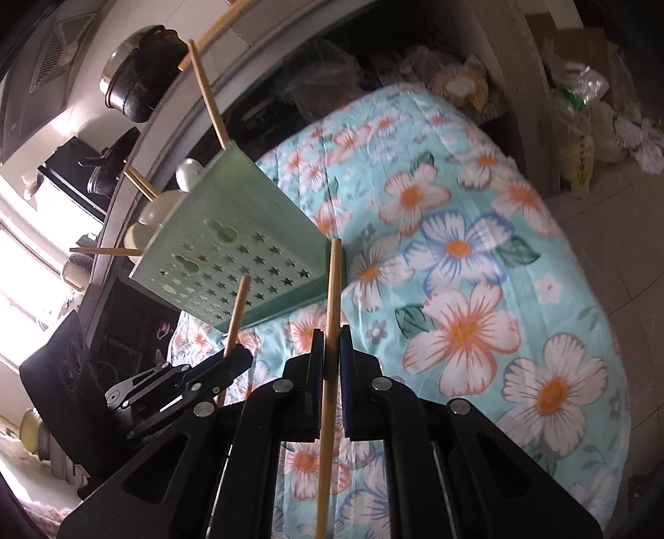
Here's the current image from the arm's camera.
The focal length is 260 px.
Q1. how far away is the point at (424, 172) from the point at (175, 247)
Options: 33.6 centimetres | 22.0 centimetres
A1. 22.0 centimetres

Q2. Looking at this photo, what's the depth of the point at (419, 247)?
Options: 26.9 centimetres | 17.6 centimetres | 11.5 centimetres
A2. 17.6 centimetres

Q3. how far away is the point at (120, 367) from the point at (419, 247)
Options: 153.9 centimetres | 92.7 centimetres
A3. 153.9 centimetres

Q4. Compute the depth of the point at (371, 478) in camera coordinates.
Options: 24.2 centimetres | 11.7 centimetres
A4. 11.7 centimetres

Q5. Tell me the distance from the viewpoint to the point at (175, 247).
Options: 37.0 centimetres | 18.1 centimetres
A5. 18.1 centimetres

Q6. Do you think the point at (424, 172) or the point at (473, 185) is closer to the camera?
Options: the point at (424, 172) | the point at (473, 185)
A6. the point at (473, 185)

